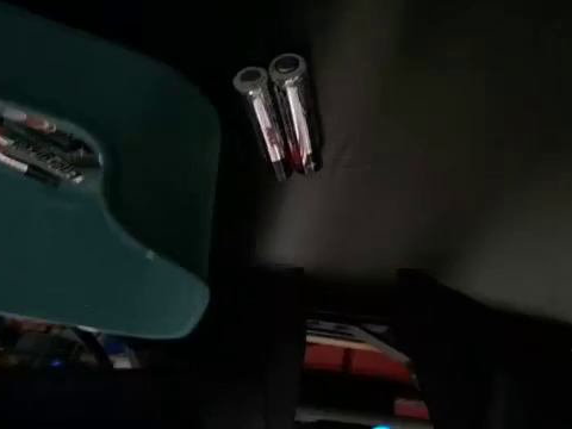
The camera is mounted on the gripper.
alignment offset from the gripper axis to the dark Duracell battery at pixel (250, 79):
left: 0.03 m, then up: 0.05 m
jaw tips to the dark Duracell battery at pixel (250, 79) forward along the gripper's pointing direction:
0.02 m
